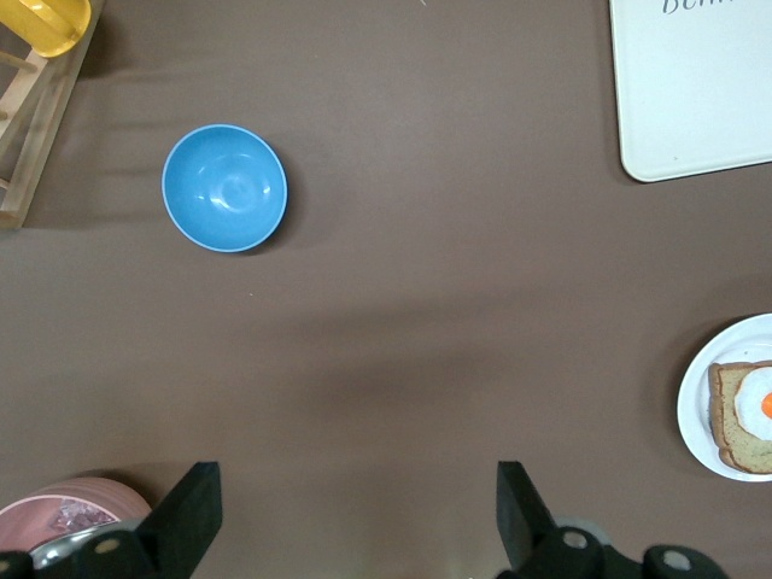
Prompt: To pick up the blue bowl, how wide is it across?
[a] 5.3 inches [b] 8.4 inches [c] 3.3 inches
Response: [a]

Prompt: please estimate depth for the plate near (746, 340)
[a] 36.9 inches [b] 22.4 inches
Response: [b]

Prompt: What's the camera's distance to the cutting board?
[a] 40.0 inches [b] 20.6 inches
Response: [b]

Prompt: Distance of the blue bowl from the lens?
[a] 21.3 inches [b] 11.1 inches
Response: [a]

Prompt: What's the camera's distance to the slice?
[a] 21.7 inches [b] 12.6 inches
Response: [a]

